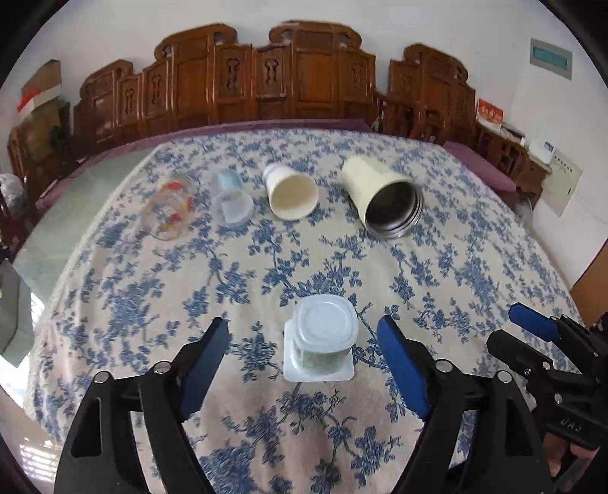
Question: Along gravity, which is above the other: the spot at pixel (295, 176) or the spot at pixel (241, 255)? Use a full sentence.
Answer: Of the spot at pixel (295, 176) and the spot at pixel (241, 255), the spot at pixel (295, 176) is higher.

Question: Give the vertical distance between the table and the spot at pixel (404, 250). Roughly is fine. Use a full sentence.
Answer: The spot at pixel (404, 250) is 0 mm above the table.

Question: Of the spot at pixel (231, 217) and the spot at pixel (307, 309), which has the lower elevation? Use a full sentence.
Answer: The one that's lower is the spot at pixel (231, 217).

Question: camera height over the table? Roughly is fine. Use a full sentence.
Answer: The camera is 208 mm above the table.

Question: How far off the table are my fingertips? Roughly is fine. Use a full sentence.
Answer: The tool tip's height over the table is 89 mm.

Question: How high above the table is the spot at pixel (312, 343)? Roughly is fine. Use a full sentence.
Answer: Measured up from the table, the spot at pixel (312, 343) is at 60 mm.

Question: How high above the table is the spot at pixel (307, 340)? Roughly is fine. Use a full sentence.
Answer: Relative to the table, the height of the spot at pixel (307, 340) is 60 mm.

